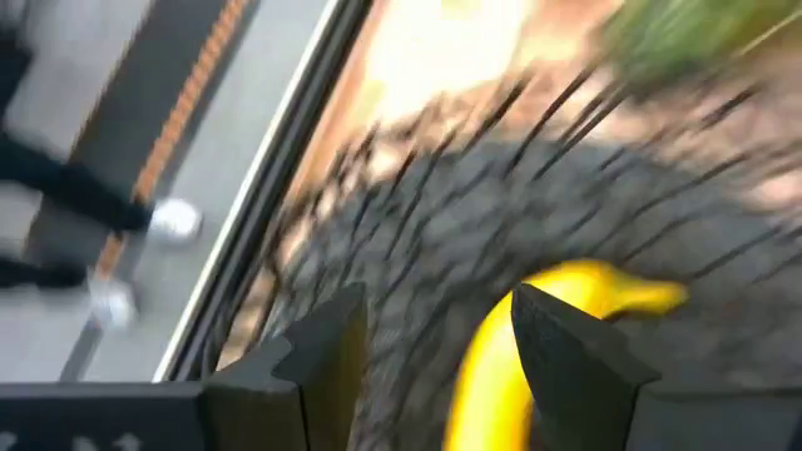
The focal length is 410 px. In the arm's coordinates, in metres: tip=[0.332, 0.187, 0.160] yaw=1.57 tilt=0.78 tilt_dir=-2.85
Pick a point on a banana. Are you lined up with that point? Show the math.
Banana: at (503, 363)
Where the gripper would land, going straight down: (482, 341)
Offset right in the picture: about 0.009 m
Offset up in the picture: about -0.011 m
Picture right, in the arm's axes = (cos(yaw), sin(yaw)) = (cos(1.57), sin(1.57)) = (0.001, 1.000)
Picture up, in the arm's axes = (-sin(yaw), cos(yaw)) = (-1.000, 0.001)
Move = offset right * picture right + offset up * picture up = 0.009 * (0.001, 1.000) + (-0.011) * (-1.000, 0.001) = (0.011, 0.009) m
New position = tip + move = (0.332, 0.187) + (0.011, 0.009) = (0.343, 0.196) m
Length of the move = sqrt(0.011^2 + 0.009^2) = 0.014 m
Lined up (within 0.02 m)? 0.014 < 0.02, so yes
